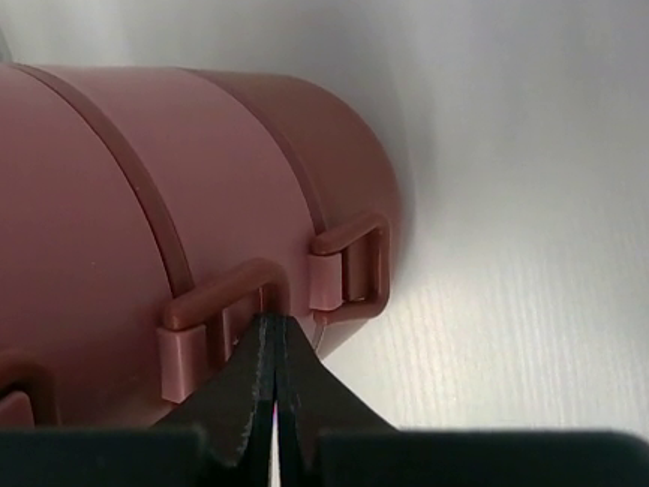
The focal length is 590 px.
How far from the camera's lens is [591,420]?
0.862ft

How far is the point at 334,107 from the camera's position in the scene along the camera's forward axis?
25.8cm

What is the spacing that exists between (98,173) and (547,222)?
0.192 metres

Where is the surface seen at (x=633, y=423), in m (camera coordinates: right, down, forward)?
(0.130, 0.076, 0.255)

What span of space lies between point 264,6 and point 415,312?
0.170 meters

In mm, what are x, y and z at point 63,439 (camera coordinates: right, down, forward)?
(-15, 11, 33)

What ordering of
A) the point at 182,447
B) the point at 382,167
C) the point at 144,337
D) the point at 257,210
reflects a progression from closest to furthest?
the point at 182,447 → the point at 144,337 → the point at 257,210 → the point at 382,167

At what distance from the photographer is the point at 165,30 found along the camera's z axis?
327 millimetres

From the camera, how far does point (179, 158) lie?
14.9cm

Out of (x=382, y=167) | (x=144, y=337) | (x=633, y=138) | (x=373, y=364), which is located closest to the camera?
(x=144, y=337)

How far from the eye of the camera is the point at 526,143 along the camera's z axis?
0.250 metres

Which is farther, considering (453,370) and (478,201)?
(453,370)

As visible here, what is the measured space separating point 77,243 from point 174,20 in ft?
0.802

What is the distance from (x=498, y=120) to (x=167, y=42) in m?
0.189

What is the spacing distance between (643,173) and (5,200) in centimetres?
22.3

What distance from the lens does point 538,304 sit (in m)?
0.263

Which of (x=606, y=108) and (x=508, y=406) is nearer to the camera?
(x=606, y=108)

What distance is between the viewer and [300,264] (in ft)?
0.575

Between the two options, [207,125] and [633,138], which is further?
[633,138]

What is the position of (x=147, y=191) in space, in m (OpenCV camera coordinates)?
(-0.042, -0.012, 0.135)

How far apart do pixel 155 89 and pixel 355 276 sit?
86mm

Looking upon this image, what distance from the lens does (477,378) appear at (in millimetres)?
284

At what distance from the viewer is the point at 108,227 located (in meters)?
0.122
